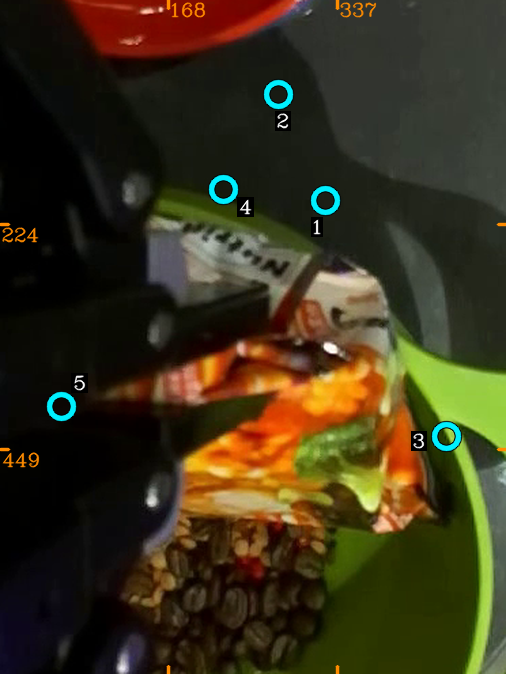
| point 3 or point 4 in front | point 3 |
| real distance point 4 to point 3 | 12 cm |
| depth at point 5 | 10 cm |
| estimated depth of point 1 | 31 cm |
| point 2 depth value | 30 cm |
